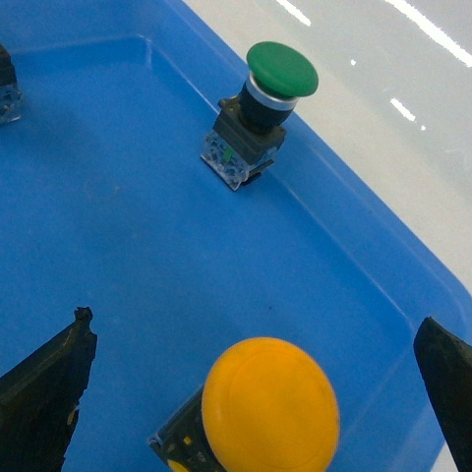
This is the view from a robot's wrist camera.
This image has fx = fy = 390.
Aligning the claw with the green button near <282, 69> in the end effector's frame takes 0.020 m right and 0.049 m up.
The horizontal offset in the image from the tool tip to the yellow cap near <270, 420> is 0.004 m right.
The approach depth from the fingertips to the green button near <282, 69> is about 0.130 m.
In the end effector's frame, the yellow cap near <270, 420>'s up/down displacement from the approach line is 0.016 m down.
